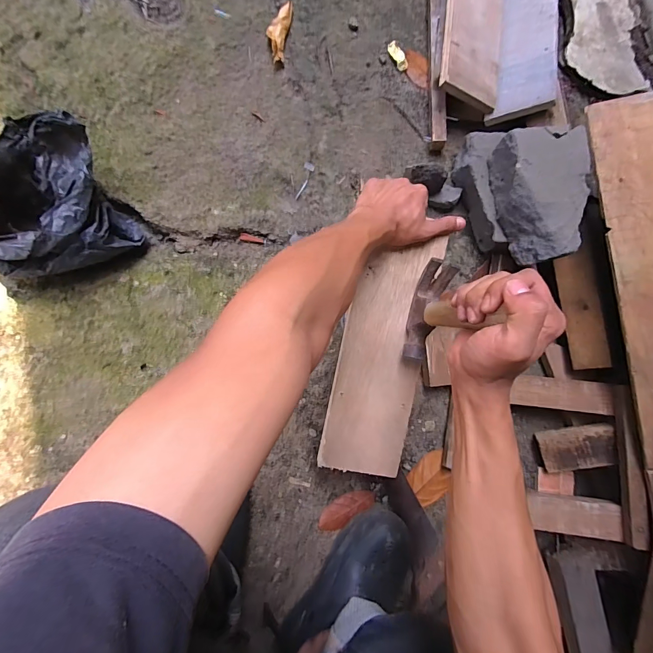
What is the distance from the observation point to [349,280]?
11.78 inches

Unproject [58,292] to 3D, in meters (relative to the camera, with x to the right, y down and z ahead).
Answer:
(-0.414, -0.052, 0.559)

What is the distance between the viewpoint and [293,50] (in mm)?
643

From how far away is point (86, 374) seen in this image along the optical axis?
0.56 meters

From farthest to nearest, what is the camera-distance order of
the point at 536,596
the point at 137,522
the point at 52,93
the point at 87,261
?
the point at 52,93 > the point at 87,261 > the point at 536,596 > the point at 137,522

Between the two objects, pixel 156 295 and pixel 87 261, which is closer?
pixel 87 261

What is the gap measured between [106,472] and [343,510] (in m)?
0.53

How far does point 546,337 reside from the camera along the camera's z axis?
0.27 m

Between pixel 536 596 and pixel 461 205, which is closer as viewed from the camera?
pixel 536 596

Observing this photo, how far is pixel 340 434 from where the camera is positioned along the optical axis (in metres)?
0.49

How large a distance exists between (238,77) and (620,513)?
952 millimetres

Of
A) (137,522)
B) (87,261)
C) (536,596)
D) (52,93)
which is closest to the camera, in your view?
(137,522)

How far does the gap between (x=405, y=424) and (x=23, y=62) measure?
825 millimetres

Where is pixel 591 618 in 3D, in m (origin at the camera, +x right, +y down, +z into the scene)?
(0.428, 0.471, 0.582)

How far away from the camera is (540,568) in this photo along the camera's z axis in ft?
0.94

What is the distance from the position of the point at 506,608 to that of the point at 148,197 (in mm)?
689

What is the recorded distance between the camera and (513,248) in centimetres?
58.3

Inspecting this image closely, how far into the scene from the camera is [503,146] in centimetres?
55.1

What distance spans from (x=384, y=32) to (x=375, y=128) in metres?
0.18

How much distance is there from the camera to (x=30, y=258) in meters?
0.47

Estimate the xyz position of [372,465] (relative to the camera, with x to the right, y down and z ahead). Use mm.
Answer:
(63, 192, 495)

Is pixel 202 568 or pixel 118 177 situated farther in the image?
pixel 118 177

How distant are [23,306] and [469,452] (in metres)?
0.65
